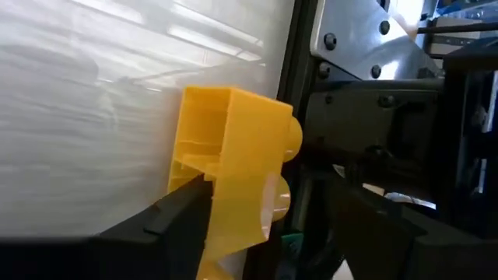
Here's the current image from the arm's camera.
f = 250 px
On which side, left or right, of the fingers is the black frame rail near <284, 85>? right
What is the depth gap between the gripper fingertips and the black frame rail near <284, 85>, along the approach direction only? Give it in inches. No need to be exact. 2
Which direction along the image's vertical axis must the gripper shift to point at the black frame rail near <284, 85>? up
